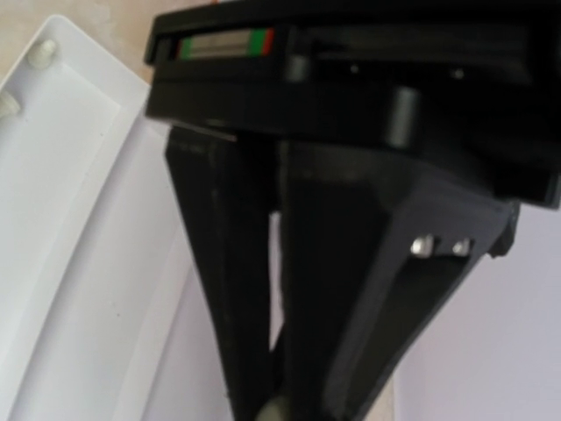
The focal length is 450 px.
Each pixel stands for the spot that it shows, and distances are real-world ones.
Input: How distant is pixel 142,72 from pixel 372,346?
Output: Estimated: 28.8 cm.
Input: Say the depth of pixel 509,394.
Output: Estimated at 48.4 cm.
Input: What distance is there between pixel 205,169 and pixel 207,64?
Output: Roughly 2.0 cm.
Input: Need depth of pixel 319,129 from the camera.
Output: Close to 6.4 cm.
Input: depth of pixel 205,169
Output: Close to 8.6 cm.
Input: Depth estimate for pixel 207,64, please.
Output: Somewhere near 8.3 cm.
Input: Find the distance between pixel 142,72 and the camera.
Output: Its depth is about 32.4 cm.
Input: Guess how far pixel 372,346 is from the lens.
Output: About 10.4 cm from the camera.
